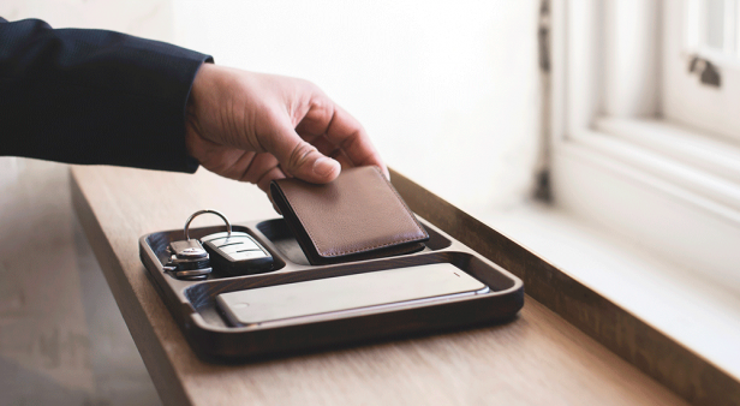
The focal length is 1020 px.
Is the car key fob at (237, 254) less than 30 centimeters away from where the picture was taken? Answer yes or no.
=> No.
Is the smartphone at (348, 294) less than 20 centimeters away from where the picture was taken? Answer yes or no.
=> No.
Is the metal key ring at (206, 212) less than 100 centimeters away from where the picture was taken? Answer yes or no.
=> Yes.
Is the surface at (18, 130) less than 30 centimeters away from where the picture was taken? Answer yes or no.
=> No.
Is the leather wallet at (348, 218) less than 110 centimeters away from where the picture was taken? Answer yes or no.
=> Yes.
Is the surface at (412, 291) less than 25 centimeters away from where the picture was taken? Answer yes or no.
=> No.
